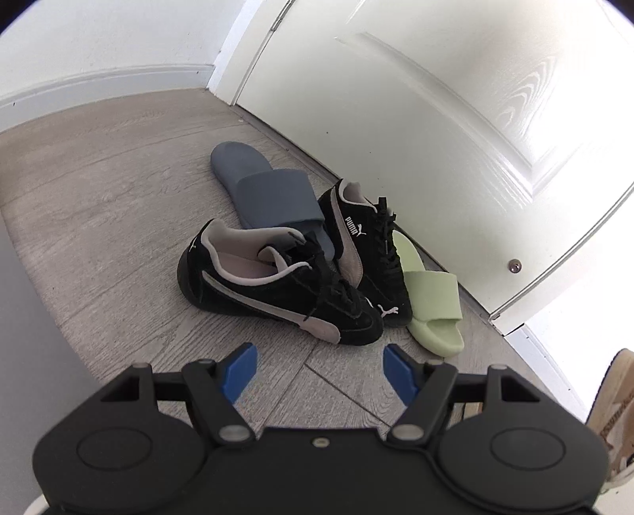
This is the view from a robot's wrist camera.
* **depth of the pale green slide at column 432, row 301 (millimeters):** 422
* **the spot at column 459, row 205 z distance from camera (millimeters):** 547
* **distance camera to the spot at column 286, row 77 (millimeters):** 561
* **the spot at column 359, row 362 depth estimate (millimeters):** 341
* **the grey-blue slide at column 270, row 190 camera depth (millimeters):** 347
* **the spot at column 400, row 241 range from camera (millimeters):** 528
